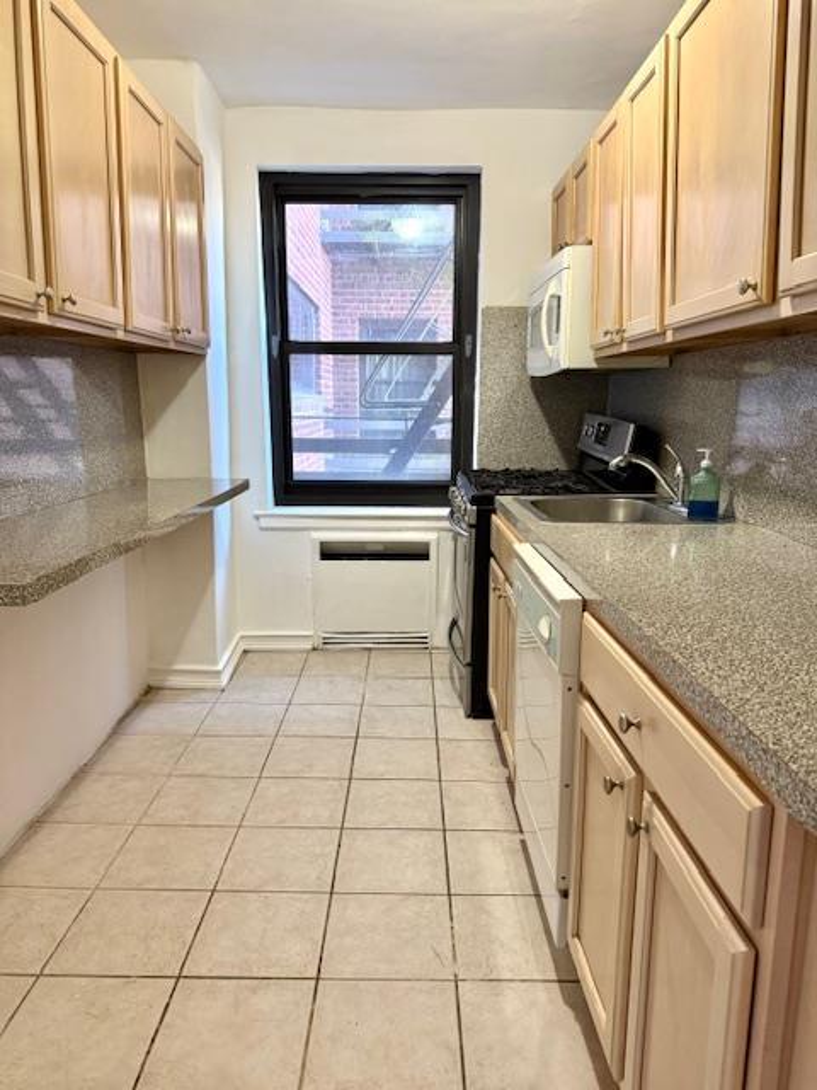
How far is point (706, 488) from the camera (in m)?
2.186
